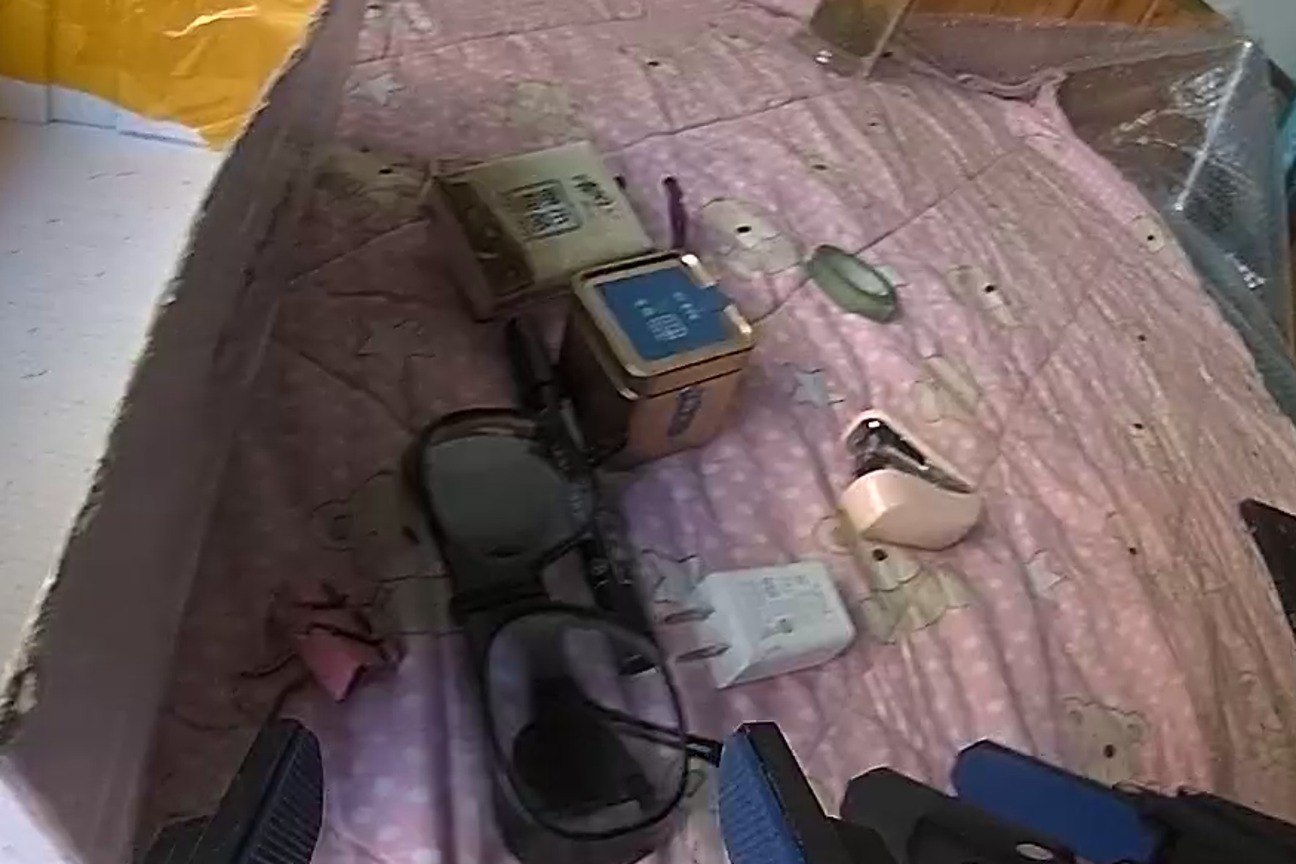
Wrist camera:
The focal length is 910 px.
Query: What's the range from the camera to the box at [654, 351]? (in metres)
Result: Roughly 0.274 m
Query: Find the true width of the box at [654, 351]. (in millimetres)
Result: Roughly 64 mm
